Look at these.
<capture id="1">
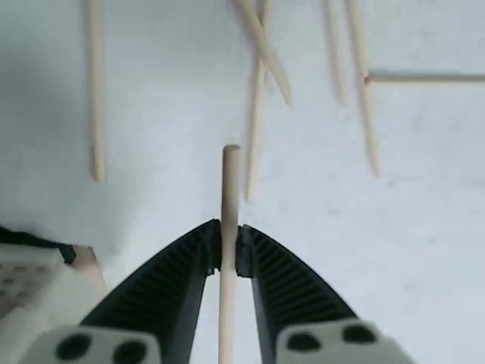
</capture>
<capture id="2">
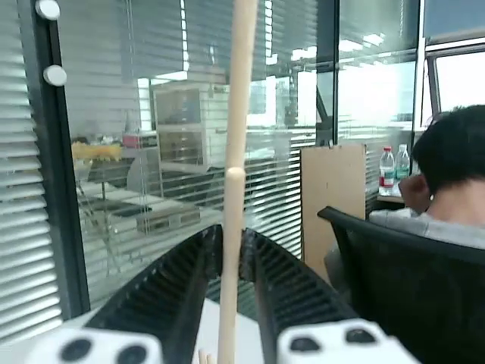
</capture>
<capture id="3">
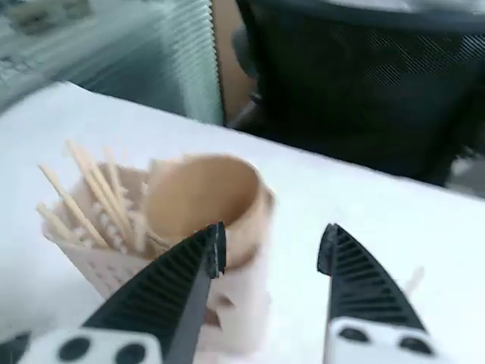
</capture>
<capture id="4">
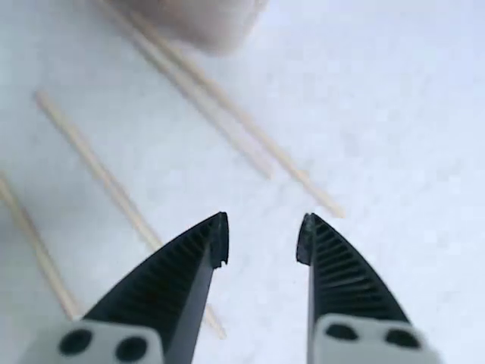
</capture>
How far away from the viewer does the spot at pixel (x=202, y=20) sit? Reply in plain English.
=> The z-distance from the camera to the spot at pixel (x=202, y=20) is 0.177 metres.
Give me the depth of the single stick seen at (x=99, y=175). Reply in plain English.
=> The range from the camera to the single stick seen at (x=99, y=175) is 0.210 metres.
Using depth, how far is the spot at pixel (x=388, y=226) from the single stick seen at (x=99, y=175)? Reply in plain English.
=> From the spot at pixel (x=388, y=226) to the single stick seen at (x=99, y=175) it is 0.199 metres.
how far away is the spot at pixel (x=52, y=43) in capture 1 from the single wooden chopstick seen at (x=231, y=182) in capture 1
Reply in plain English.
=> Between the single wooden chopstick seen at (x=231, y=182) in capture 1 and the spot at pixel (x=52, y=43) in capture 1, the distance is 0.125 metres.
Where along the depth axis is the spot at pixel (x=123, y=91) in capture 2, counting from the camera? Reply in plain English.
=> The range from the camera to the spot at pixel (x=123, y=91) in capture 2 is 0.674 metres.
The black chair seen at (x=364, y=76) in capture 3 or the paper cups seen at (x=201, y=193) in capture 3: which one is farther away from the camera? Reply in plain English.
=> Comparing the black chair seen at (x=364, y=76) in capture 3 with the paper cups seen at (x=201, y=193) in capture 3, the object at greater depth is the black chair.
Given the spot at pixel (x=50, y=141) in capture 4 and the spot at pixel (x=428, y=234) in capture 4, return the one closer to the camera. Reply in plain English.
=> Comparing the spot at pixel (x=50, y=141) in capture 4 with the spot at pixel (x=428, y=234) in capture 4, the nearer to the camera is the spot at pixel (x=50, y=141) in capture 4.
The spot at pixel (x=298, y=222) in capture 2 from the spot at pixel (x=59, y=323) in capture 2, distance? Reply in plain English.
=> The spot at pixel (x=59, y=323) in capture 2 lies at a distance from the spot at pixel (x=298, y=222) in capture 2 of about 0.694 metres.
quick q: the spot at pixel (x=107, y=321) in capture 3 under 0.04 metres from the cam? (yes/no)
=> No
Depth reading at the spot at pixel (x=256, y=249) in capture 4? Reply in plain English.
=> The estimated depth of the spot at pixel (x=256, y=249) in capture 4 from the camera is 0.227 metres.
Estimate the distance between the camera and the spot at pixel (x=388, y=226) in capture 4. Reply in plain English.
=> The depth of the spot at pixel (x=388, y=226) in capture 4 is 0.245 metres.
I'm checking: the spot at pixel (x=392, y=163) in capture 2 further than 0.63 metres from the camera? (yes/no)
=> Yes
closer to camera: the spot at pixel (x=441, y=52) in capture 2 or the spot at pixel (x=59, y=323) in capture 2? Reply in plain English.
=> Of the spot at pixel (x=59, y=323) in capture 2 and the spot at pixel (x=441, y=52) in capture 2, the one nearer the lens is the spot at pixel (x=59, y=323) in capture 2.
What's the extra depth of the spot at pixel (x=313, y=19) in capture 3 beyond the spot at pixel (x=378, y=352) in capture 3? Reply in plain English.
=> The distance from the camera to the spot at pixel (x=313, y=19) in capture 3 minus the distance to the spot at pixel (x=378, y=352) in capture 3 comes out to 0.444 metres.
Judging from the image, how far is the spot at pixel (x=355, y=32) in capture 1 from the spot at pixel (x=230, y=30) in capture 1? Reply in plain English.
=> Straight-line distance, the spot at pixel (x=355, y=32) in capture 1 to the spot at pixel (x=230, y=30) in capture 1: 0.076 metres.
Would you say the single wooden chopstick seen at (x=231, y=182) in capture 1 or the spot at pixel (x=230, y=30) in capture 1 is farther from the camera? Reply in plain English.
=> Comparing the single wooden chopstick seen at (x=231, y=182) in capture 1 with the spot at pixel (x=230, y=30) in capture 1, the object at greater depth is the spot at pixel (x=230, y=30) in capture 1.
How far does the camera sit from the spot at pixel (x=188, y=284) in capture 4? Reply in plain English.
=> The camera is separated from the spot at pixel (x=188, y=284) in capture 4 by 0.096 metres.
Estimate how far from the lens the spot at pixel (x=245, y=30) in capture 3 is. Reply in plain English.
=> The spot at pixel (x=245, y=30) in capture 3 appears at a camera distance of 0.687 metres.
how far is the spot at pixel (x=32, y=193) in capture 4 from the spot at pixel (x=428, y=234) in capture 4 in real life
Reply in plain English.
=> Measured point to point, the spot at pixel (x=428, y=234) in capture 4 and the spot at pixel (x=32, y=193) in capture 4 are 0.265 metres apart.
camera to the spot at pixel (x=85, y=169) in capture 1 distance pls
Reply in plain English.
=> The spot at pixel (x=85, y=169) in capture 1 is at a depth of 0.196 metres.
